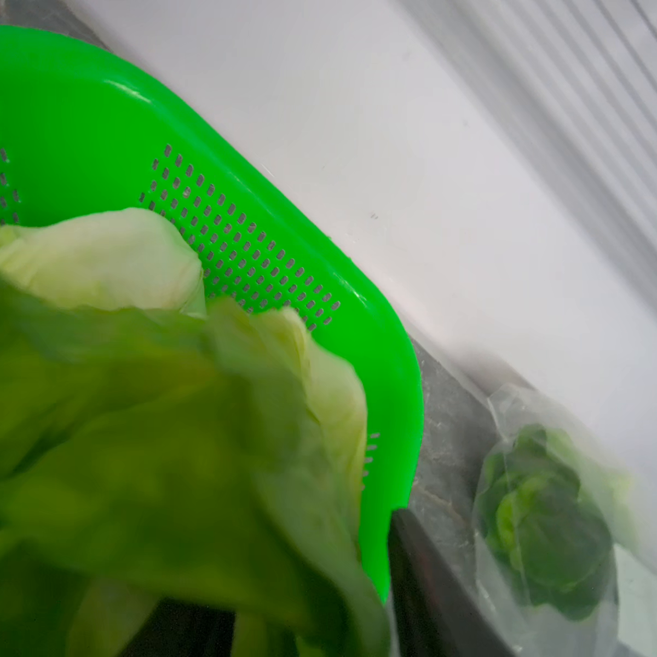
Determine whether the white label is within 700mm of the end-effector fingertips. Return a boolean.
true
